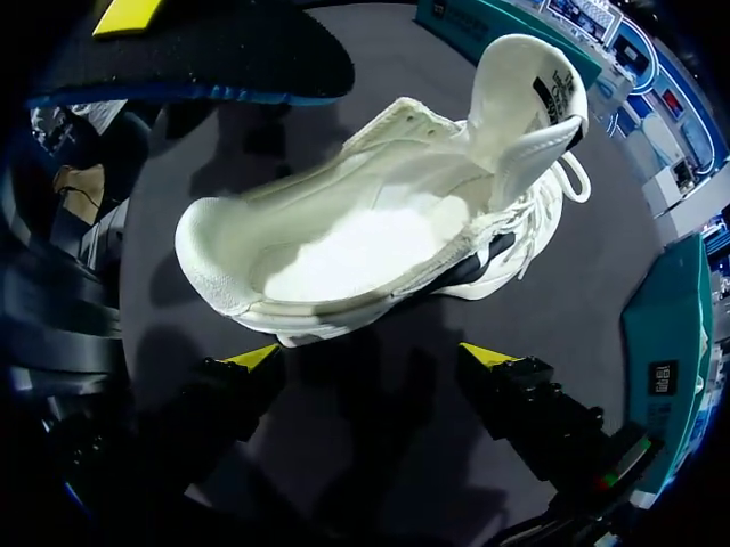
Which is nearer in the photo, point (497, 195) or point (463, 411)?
point (497, 195)

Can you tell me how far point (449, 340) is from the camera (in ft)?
0.585

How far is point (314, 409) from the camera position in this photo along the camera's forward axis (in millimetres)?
159

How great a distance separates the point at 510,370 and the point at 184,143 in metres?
0.410

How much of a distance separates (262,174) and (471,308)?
232 mm

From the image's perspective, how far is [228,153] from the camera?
0.740 feet

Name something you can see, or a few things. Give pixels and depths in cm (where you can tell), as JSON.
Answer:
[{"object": "shoe", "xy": [365, 235], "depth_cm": 18.2}, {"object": "insole", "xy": [193, 52]}]

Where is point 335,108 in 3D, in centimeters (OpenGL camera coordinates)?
(-4.1, 18.4, -24.7)

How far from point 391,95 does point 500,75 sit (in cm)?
23.8

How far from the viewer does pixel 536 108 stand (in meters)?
0.070

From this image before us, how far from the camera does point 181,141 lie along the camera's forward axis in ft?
0.769

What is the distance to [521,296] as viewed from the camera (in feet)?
0.622

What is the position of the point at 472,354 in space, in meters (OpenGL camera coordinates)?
(0.046, -0.041, -0.095)

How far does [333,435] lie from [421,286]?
148 millimetres

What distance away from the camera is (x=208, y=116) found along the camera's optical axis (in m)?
0.248

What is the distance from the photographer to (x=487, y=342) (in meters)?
0.178

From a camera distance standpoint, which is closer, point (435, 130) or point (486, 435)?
point (435, 130)

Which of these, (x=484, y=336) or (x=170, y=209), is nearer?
(x=484, y=336)
